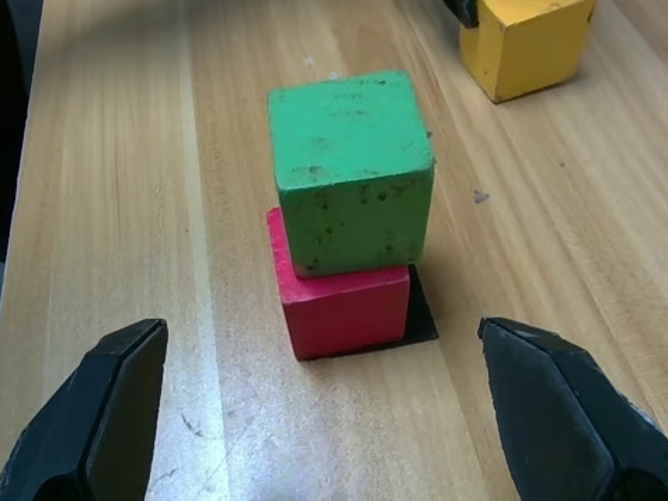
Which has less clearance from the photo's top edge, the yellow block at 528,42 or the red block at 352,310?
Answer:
the yellow block
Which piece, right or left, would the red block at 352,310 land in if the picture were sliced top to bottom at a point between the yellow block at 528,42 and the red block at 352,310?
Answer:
left
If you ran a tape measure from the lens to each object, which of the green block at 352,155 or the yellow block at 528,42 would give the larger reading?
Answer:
the yellow block
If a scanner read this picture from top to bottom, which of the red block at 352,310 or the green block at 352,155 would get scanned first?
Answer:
the green block
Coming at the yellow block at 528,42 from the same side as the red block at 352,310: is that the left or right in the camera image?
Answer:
left
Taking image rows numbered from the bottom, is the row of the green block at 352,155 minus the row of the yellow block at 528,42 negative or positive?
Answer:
negative
